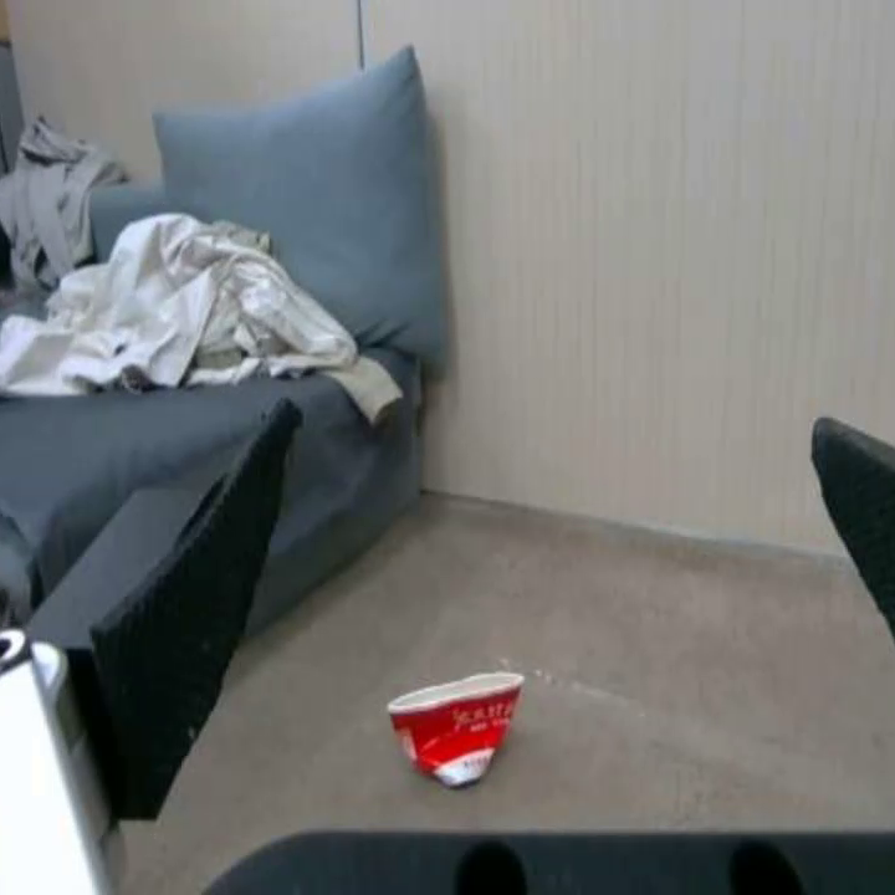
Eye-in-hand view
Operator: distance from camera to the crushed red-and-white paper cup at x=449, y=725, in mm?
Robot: 707
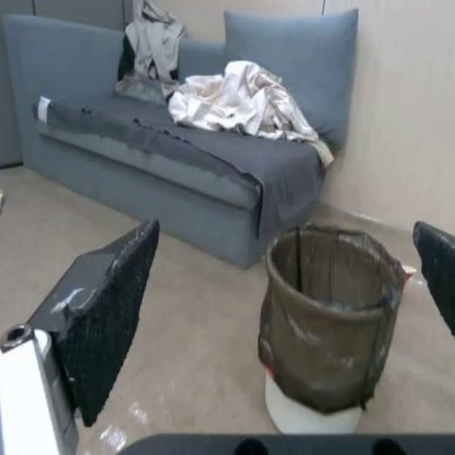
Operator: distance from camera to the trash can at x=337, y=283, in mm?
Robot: 665
